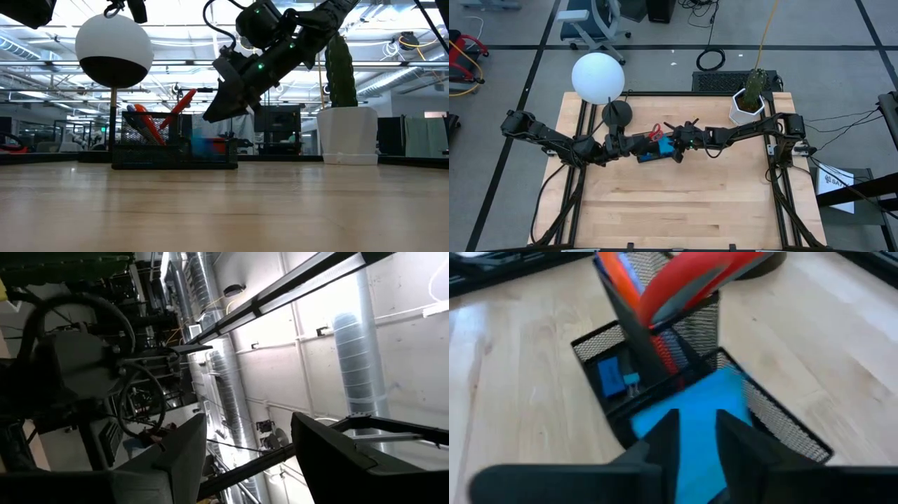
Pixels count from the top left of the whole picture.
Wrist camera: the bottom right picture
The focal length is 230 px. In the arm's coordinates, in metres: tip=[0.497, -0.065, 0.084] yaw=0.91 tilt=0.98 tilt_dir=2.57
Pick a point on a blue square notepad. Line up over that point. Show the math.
Blue square notepad: at (690, 420)
Where the gripper would land: (700, 452)
Error right in the image ≈ -0.006 m
Error up in the image ≈ 0.022 m
Image right, in the arm's axes = (cos(yaw), sin(yaw)) = (cos(0.91), sin(0.91)) = (0.614, 0.790)
Image up, in the arm's axes = (-sin(yaw), cos(yaw)) = (-0.790, 0.614)
Move = error right × image right + error up × image up = -0.006 × (0.614, 0.790) + 0.022 × (-0.790, 0.614) = (-0.021, 0.009) m
Target = tip + move = (0.497, -0.065) + (-0.021, 0.009) = (0.476, -0.056) m
Distance to move = √((-0.021)² + 0.009²) = 0.023 m
Lined up before moving (within 0.02 m)? 0.023 ≥ 0.02, so no
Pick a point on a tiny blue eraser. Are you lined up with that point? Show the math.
Tiny blue eraser: at (610, 376)
Where the gripper would land: (700, 452)
Error right in the image ≈ -0.087 m
Error up in the image ≈ 0.089 m
Image right, in the arm's axes = (cos(yaw), sin(yaw)) = (cos(0.91), sin(0.91)) = (0.614, 0.790)
Image up, in the arm's axes = (-sin(yaw), cos(yaw)) = (-0.790, 0.614)
Move = error right × image right + error up × image up = -0.087 × (0.614, 0.790) + 0.089 × (-0.790, 0.614) = (-0.124, -0.014) m
Target = tip + move = (0.497, -0.065) + (-0.124, -0.014) = (0.373, -0.079) m
Distance to move = √((-0.124)² + (-0.014)²) = 0.125 m
Lined up (within 0.02 m)? 0.125 ≥ 0.02, so no
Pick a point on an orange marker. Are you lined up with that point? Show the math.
Orange marker: at (616, 268)
Where the gripper would land: (700, 452)
Error right in the image ≈ -0.047 m
Error up in the image ≈ 0.101 m
Image right, in the arm's axes = (cos(yaw), sin(yaw)) = (cos(0.91), sin(0.91)) = (0.614, 0.790)
Image up, in the arm's axes = (-sin(yaw), cos(yaw)) = (-0.790, 0.614)
Move = error right × image right + error up × image up = -0.047 × (0.614, 0.790) + 0.101 × (-0.790, 0.614) = (-0.109, 0.025) m
Target = tip + move = (0.497, -0.065) + (-0.109, 0.025) = (0.388, -0.040) m
Distance to move = √((-0.109)² + 0.025²) = 0.112 m
Lined up (within 0.02 m)? 0.112 ≥ 0.02, so no
